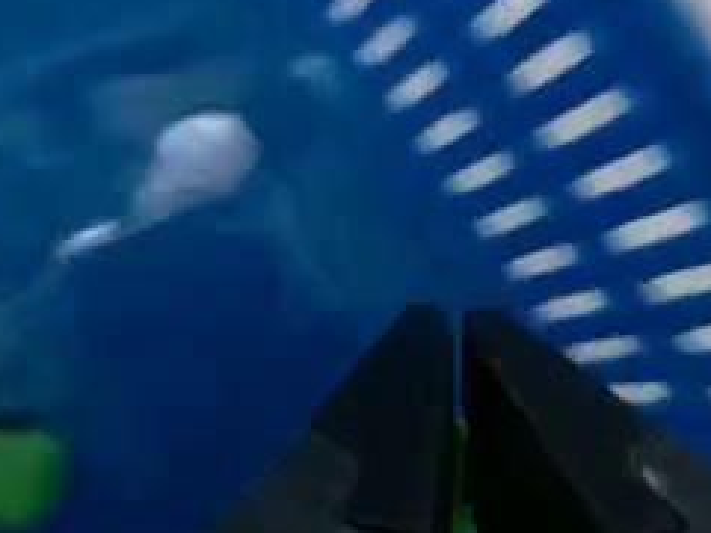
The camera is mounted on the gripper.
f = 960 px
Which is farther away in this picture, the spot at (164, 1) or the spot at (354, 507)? the spot at (164, 1)
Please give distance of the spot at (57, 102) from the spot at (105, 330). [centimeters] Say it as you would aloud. four centimetres
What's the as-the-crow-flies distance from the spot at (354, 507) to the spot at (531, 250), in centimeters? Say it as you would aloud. ten centimetres
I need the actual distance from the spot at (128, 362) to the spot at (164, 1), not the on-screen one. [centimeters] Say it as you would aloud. six centimetres
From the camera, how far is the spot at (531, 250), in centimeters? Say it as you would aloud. sixteen centimetres
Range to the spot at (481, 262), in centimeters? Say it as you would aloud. seventeen centimetres
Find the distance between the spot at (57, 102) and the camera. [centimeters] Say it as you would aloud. sixteen centimetres
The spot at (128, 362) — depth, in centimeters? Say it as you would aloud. fifteen centimetres
